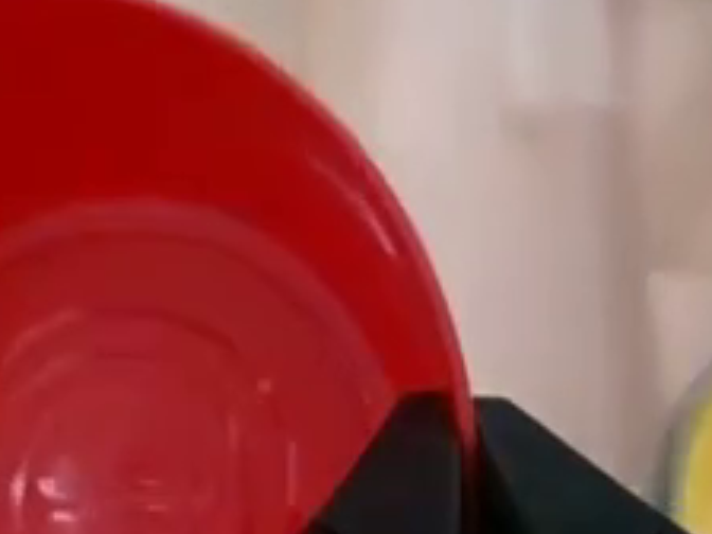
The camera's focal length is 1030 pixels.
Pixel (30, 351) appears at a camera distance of 163 millimeters.
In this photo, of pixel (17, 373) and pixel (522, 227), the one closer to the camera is pixel (17, 373).
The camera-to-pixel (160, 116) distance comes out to 144 millimeters.
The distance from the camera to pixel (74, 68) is 141 millimeters.
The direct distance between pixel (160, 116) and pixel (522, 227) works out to 249 millimeters.
